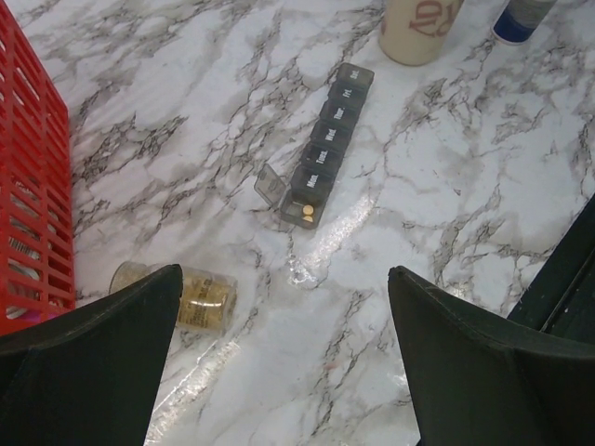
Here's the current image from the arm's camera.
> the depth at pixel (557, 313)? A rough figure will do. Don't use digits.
Thirty-four centimetres.
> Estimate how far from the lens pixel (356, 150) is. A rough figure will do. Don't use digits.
Thirty-nine centimetres.
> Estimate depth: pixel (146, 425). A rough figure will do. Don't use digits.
Twelve centimetres.
